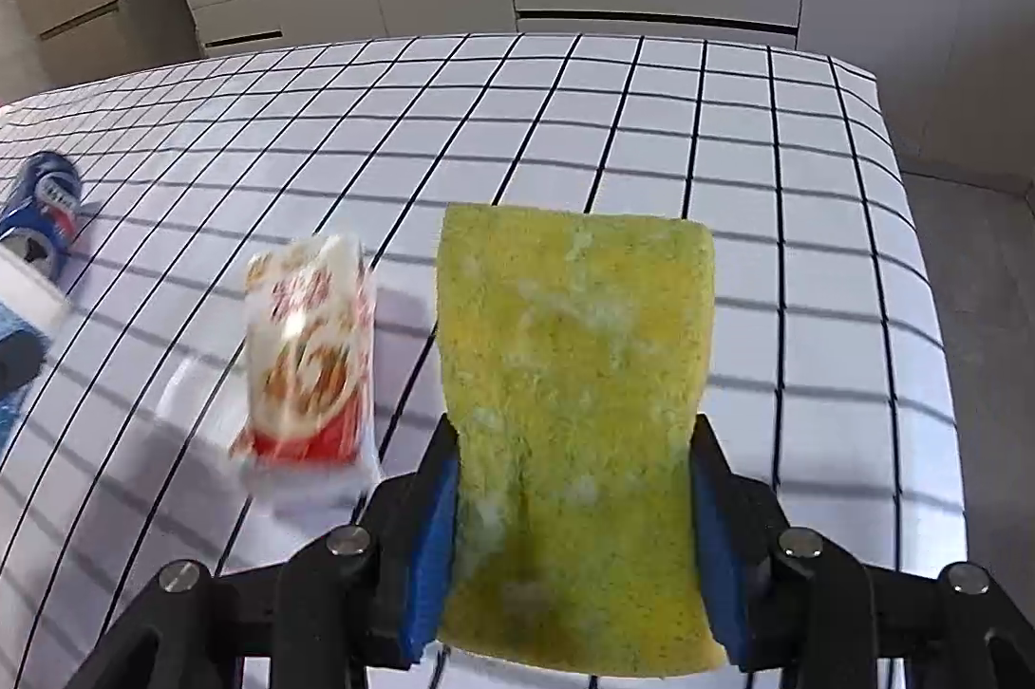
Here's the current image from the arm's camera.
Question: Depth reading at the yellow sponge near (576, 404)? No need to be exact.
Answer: 11 centimetres.

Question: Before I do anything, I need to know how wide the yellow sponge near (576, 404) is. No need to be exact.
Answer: 4 centimetres.

